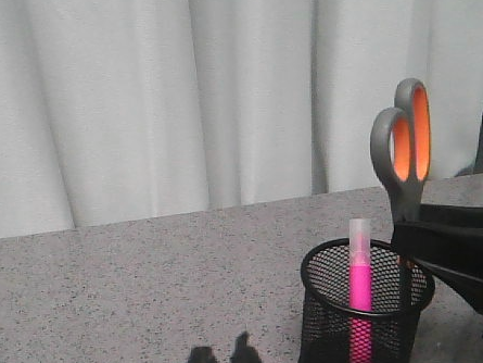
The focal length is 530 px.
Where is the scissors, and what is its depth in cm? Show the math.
Location: (403, 161)
Edges: (400, 83), (400, 221)
Span in the image = 221 - 83 = 138 px
True span ≈ 8.2 cm
Distance from the camera = focal length × true span / span in the image = 530 × 8.2 / 138 = 31.5 cm
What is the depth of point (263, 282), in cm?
51.7
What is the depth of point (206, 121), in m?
0.598
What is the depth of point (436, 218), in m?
0.338
